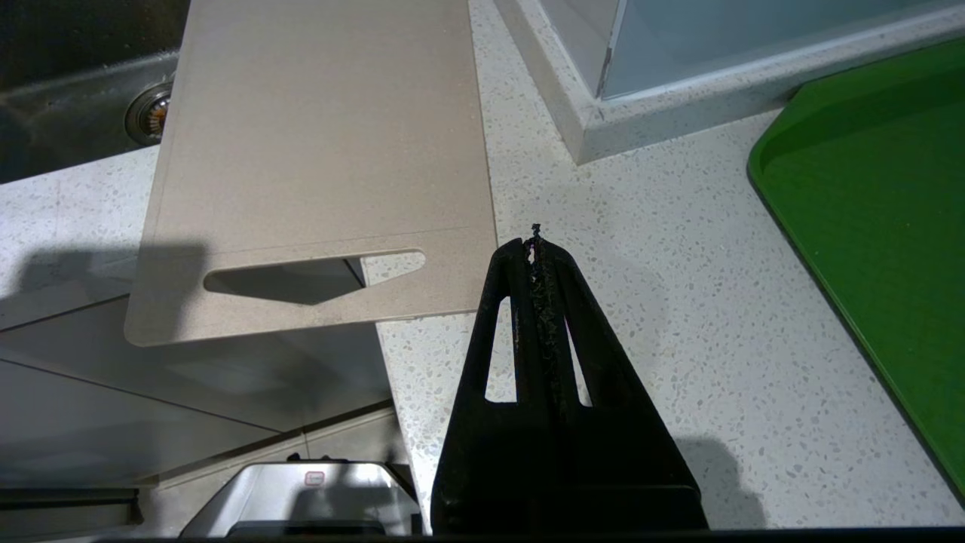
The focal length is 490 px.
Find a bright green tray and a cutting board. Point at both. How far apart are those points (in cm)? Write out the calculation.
Bright green tray: at (859, 151), depth: about 38.1 cm
Cutting board: at (323, 157), depth: about 38.1 cm
Difference in the image plane: about 42.3 cm
Depth difference = 38.1 - 38.1 = 0.0 cm
Straight-line distance = sqrt(difference in the image plane^2 + depth difference^2) = sqrt(42.3^2 + 0.0^2) = 42.3 cm
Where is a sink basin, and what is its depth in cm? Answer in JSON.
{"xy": [88, 50], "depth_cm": 65.3}
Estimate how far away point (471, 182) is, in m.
0.369
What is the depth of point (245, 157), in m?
0.382
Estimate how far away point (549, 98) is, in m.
0.387
